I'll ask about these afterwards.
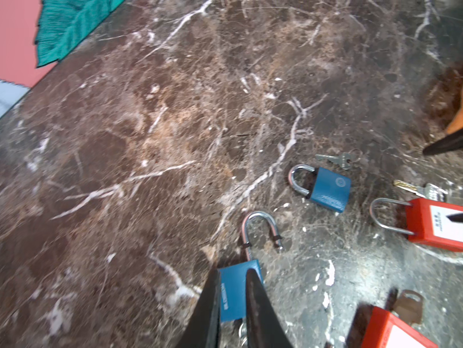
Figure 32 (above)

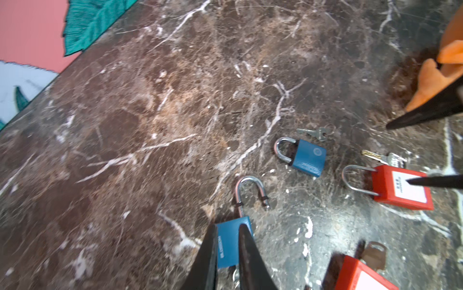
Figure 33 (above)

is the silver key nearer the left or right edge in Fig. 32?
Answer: Right.
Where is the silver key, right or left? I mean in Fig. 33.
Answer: Right.
